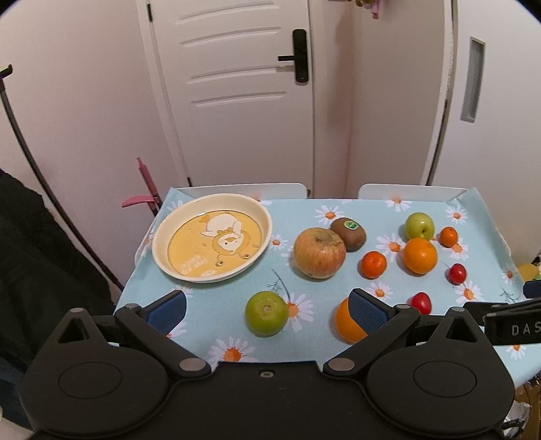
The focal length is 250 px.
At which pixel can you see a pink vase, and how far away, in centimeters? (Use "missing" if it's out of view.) missing
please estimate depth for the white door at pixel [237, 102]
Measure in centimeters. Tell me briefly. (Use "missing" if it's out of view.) 116.6 cm.
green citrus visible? Yes.
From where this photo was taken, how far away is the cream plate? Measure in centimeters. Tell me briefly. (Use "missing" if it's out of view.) Looks like 42.1 cm.
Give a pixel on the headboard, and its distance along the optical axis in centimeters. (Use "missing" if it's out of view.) missing
